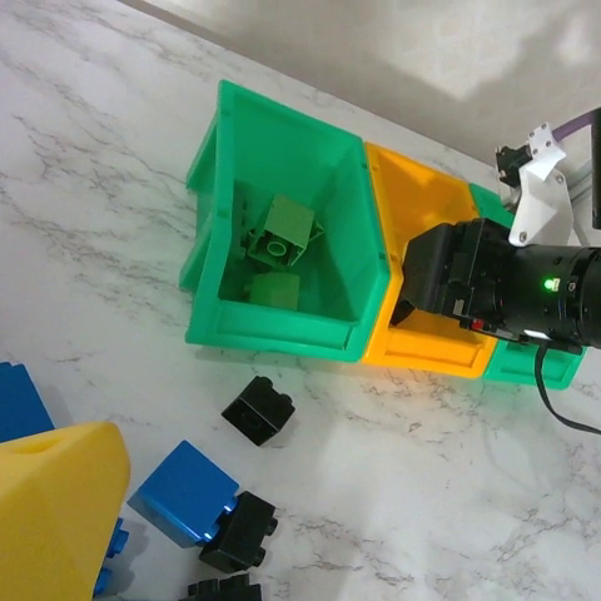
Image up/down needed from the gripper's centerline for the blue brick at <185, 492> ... Down.
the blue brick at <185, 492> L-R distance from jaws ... Left: 9.2 cm.
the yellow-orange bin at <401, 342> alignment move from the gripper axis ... Right: 1.9 cm, then down: 13.3 cm.
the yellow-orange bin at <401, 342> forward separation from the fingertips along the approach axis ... 23.0 cm.
